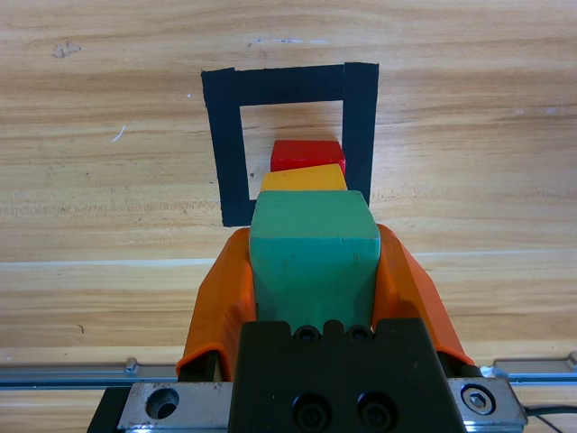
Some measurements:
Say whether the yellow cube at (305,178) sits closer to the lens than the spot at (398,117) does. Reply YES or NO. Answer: YES
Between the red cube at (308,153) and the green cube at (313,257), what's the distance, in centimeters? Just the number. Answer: 9.7
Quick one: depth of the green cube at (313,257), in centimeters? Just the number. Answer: 11.3
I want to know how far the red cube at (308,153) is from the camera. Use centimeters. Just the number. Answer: 19.7
